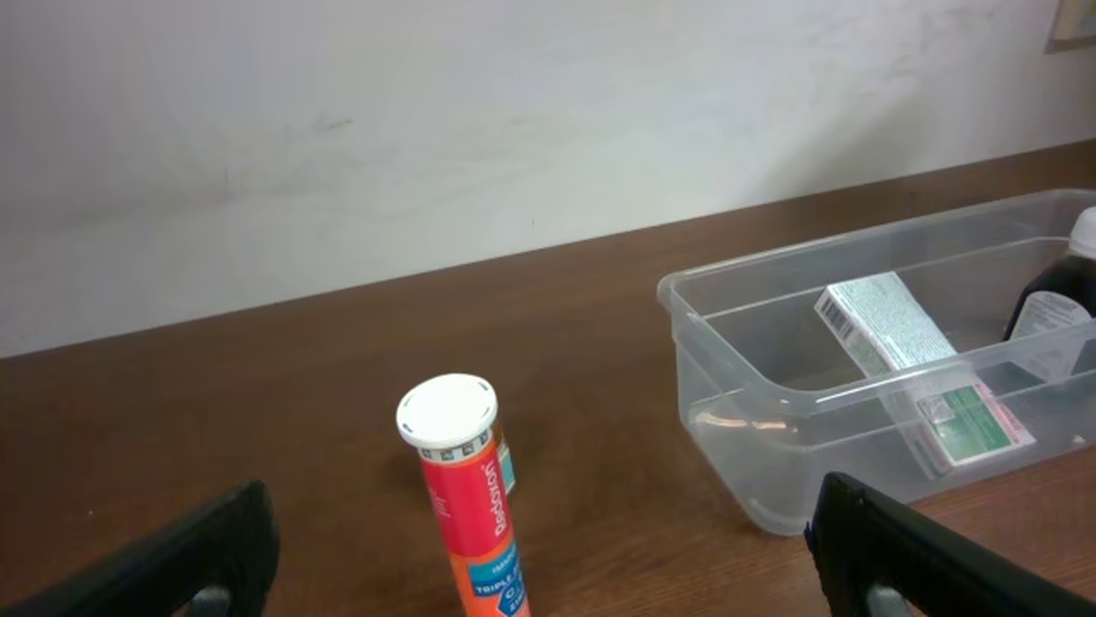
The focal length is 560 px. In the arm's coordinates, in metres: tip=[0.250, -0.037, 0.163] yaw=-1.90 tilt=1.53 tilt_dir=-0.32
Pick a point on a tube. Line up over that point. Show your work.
Tube: pixel (466, 497)
Going straight down, the gripper lands: below the image
Gap right in the image ≈ -0.035 m
Gap up in the image ≈ 0.067 m
Image right, in the arm's axes = (cos(yaw), sin(yaw)) = (cos(-1.90), sin(-1.90)) = (-0.323, -0.946)
Image up, in the arm's axes = (-sin(yaw), cos(yaw)) = (0.946, -0.323)
Move = gap right × image right + gap up × image up = -0.035 × (-0.323, -0.946) + 0.067 × (0.946, -0.323) = (0.075, 0.011) m
Goal = tip + move = (0.250, -0.037) + (0.075, 0.011) = (0.325, -0.026) m
Distance to move = √(0.075² + 0.011²) = 0.076 m
Lined up before the move (within 0.02 m)? 0.076 ≥ 0.02, so no
